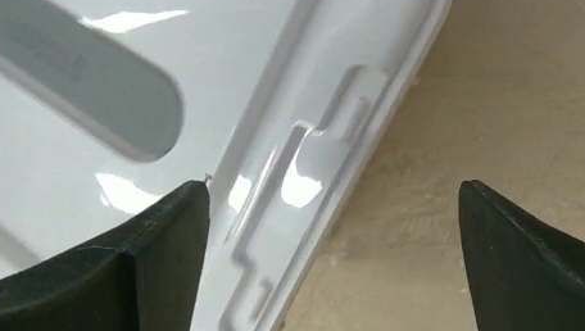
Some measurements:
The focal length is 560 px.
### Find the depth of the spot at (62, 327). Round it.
0.07 m.

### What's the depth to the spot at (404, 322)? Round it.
0.34 m.

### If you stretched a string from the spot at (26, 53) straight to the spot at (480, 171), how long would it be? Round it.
0.23 m.

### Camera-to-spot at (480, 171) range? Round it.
0.31 m.

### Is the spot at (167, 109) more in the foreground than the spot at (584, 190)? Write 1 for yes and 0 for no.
1

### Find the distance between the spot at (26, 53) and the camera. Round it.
0.22 m.

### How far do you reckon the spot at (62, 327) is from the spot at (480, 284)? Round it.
0.09 m.

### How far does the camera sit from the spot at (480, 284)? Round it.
0.13 m.

